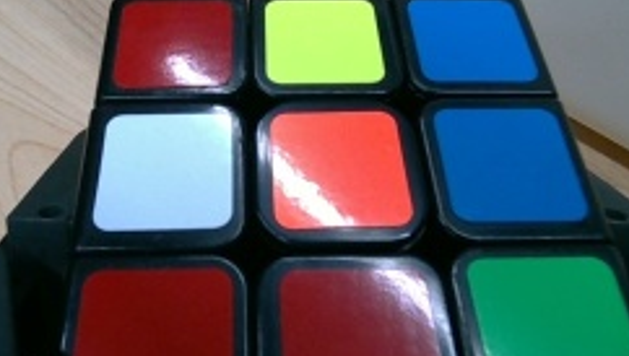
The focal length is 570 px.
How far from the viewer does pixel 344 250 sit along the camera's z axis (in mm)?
72

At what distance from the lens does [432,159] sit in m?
0.078

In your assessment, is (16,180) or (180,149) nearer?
(180,149)

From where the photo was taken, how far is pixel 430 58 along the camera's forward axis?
3.43 inches

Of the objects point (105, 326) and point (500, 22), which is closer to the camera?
point (105, 326)

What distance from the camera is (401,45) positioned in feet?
0.292

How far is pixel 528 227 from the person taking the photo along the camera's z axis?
0.241 feet

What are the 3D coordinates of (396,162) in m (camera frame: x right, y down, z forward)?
(0.011, -0.002, 0.078)

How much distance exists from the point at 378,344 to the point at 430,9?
0.055 meters

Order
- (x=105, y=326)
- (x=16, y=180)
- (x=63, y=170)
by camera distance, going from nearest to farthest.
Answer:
1. (x=105, y=326)
2. (x=63, y=170)
3. (x=16, y=180)

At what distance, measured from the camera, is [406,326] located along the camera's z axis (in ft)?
0.215

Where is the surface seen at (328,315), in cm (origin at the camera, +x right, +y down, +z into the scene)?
(0.1, 1.5, 6.5)

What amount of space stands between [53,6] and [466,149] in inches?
7.29

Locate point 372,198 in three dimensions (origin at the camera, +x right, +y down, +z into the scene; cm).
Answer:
(0.7, 0.3, 7.4)

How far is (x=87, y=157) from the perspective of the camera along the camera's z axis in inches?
2.95

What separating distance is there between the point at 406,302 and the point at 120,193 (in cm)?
3.8

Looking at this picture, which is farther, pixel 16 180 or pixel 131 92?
pixel 16 180

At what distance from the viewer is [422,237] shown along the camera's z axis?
0.076 m

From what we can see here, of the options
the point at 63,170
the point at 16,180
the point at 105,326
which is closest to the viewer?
the point at 105,326

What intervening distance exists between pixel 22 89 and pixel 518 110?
16.5 cm

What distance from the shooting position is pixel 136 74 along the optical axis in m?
0.082

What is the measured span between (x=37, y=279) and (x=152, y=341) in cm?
2.2

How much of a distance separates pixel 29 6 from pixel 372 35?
17.2 centimetres
